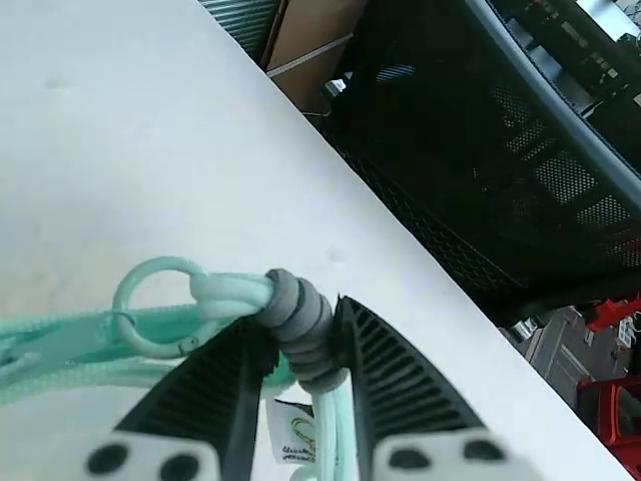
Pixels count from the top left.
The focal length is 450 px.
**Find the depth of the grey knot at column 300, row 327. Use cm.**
12.2

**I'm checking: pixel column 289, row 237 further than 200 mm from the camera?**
Yes.

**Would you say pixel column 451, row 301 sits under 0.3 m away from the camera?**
No.

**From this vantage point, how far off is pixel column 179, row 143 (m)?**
0.417

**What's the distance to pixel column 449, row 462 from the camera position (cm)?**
7.5

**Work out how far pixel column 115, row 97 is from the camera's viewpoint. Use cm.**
41.0

